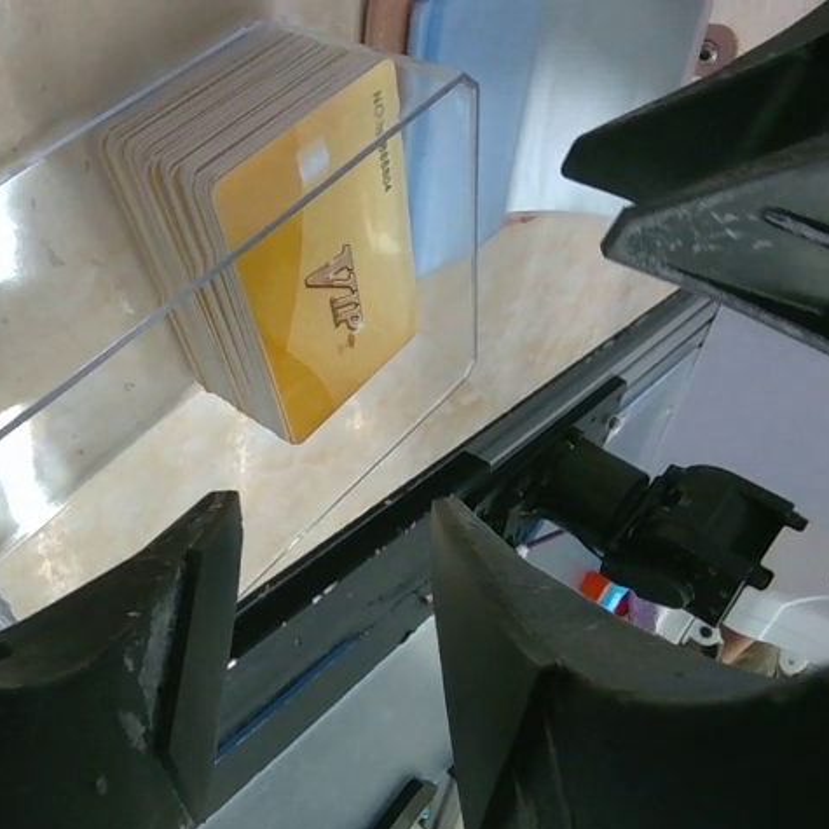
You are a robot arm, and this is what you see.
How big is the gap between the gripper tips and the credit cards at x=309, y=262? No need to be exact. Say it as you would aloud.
sixty-one millimetres
